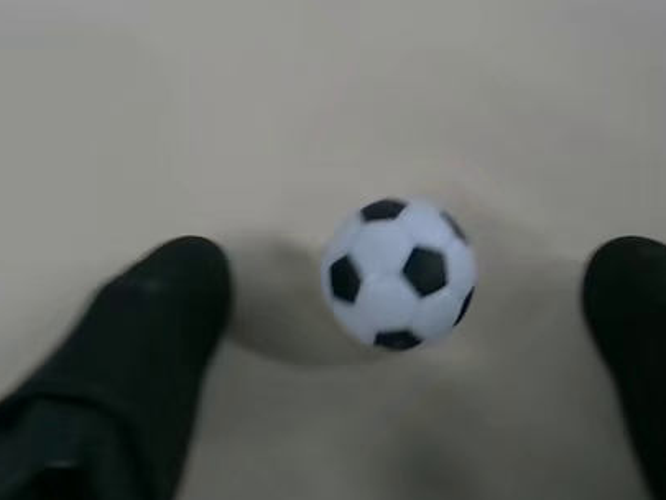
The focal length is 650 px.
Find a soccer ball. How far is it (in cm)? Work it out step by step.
Location: (398, 275)
Edge pixels: (329, 304), (468, 242)
Span in pixels = sqrt((468 - 329)^2 + (304 - 242)^2) = 152 px
Actual span: about 2.1 cm
Depth = focal length * actual span / span in pixels = 650 * 2.1 / 152 = 9.0 cm
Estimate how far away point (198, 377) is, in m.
0.09
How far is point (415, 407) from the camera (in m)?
0.10
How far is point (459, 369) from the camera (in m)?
0.10
